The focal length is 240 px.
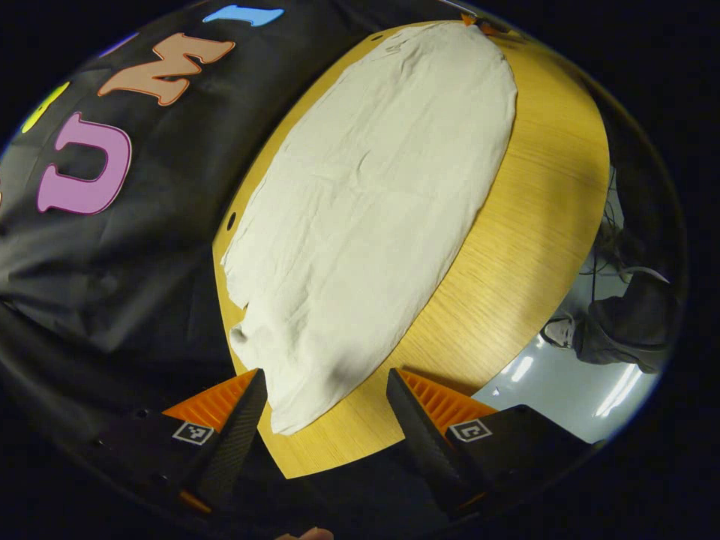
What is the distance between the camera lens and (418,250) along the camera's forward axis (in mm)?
170

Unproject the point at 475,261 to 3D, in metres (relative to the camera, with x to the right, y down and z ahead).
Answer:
(0.076, -0.007, 0.145)

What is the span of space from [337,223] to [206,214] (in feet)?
1.782

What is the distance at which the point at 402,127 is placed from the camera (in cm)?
20.4

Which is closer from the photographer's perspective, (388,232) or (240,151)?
(388,232)

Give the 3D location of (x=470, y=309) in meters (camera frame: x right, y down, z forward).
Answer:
(0.071, 0.028, 0.140)

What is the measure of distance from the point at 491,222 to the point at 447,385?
124 millimetres

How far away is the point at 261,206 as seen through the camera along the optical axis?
1.301ft

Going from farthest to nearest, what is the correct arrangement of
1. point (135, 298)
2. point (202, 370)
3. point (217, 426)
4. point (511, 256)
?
point (202, 370) → point (135, 298) → point (511, 256) → point (217, 426)

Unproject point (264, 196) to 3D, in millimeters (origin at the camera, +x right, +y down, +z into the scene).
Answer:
(-174, -158, 402)

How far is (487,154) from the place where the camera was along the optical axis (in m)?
0.144

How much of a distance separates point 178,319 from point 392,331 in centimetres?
72.1

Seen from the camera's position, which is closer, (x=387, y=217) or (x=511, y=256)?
(x=511, y=256)

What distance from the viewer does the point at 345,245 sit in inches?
8.59

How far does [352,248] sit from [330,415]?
177mm

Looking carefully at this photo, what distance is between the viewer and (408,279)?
0.562ft

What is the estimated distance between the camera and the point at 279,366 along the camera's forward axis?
22.8 centimetres

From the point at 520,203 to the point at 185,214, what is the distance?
0.704 m

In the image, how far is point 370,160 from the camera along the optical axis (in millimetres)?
224

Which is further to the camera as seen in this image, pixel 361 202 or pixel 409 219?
pixel 361 202

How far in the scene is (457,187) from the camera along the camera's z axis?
0.158 m

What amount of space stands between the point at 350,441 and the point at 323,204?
0.897ft

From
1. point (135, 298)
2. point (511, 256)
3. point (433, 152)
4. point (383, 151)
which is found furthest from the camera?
point (135, 298)
